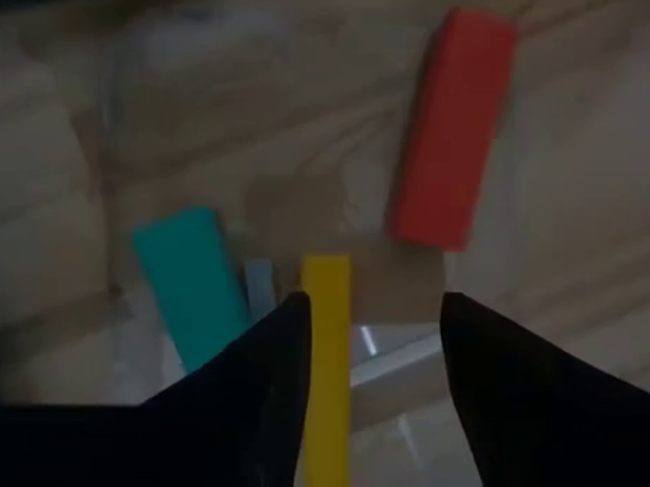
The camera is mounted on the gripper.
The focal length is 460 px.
If I crop a thin strip at a time from the left side, which of the yellow bar @ column 326, row 361 or the teal block @ column 188, row 287 stays in the picture longer?
the yellow bar
If you convert top-origin pixel y to y-up coordinates using y' = height - y, which has the larger y', the red bar @ column 454, row 129 or the yellow bar @ column 326, row 361?
the red bar
To nest the red bar @ column 454, row 129 onto the teal block @ column 188, row 287, which horizontal direction must the red bar @ column 454, row 129 move as the camera sees it: left or right?
left
A puck slides from the red bar @ column 454, row 129 horizontally toward the right border of the image. Will it go over the image's central vertical line?
no
